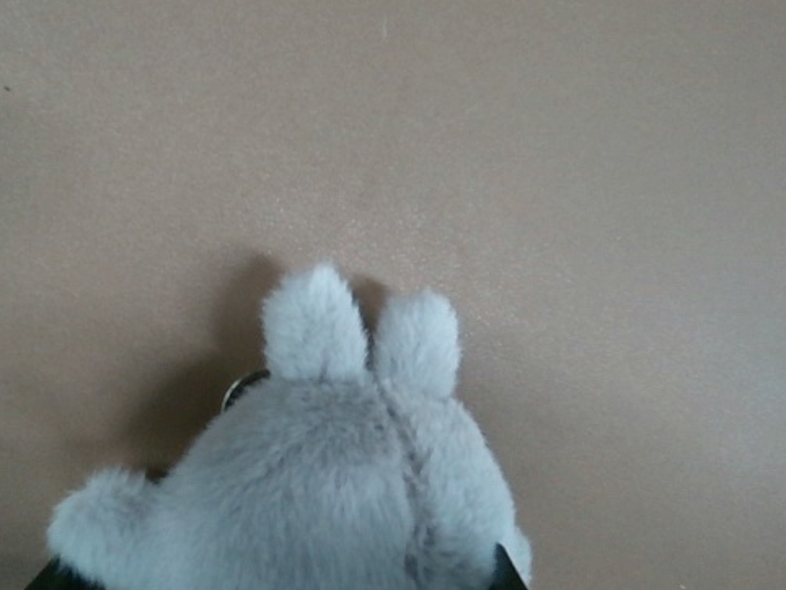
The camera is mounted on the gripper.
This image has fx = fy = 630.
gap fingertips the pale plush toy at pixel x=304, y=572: 4.7 centimetres
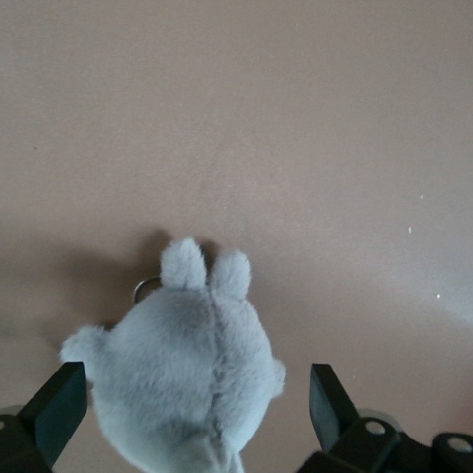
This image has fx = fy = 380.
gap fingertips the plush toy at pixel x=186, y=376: 0.9 centimetres
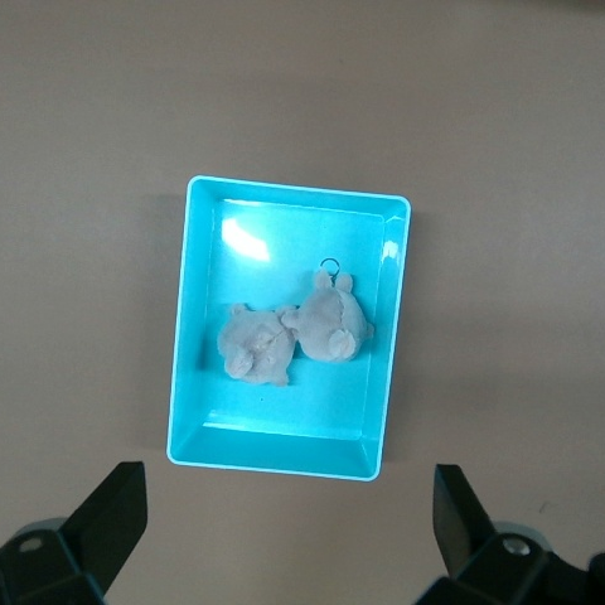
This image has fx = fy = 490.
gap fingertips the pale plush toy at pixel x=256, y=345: 41.3 centimetres
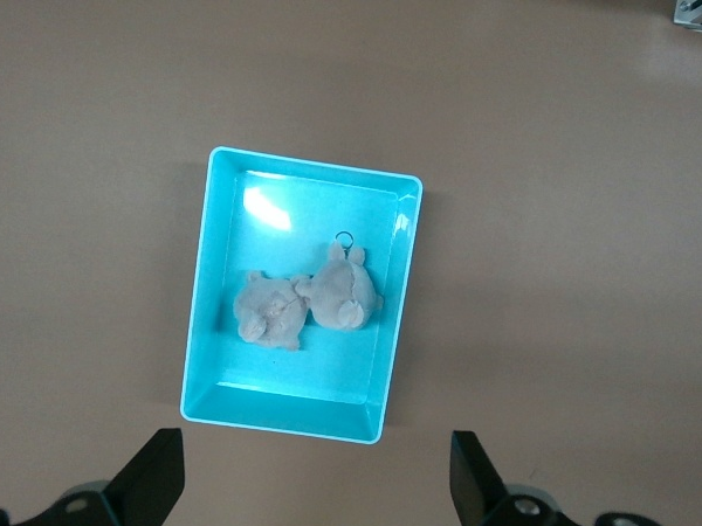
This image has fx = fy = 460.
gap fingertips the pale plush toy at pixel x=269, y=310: 40.3 centimetres
